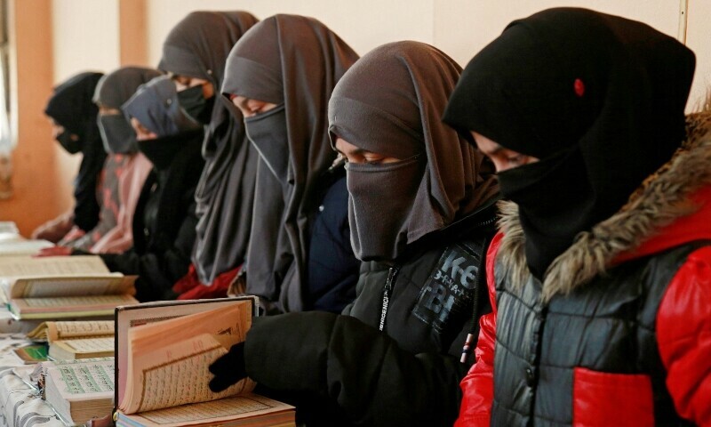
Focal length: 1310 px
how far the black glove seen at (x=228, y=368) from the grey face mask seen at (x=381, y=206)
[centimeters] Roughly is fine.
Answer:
42 centimeters
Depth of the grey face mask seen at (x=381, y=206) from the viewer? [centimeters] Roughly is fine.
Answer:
217 centimeters
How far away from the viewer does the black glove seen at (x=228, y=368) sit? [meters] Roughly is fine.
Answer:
1.91 meters
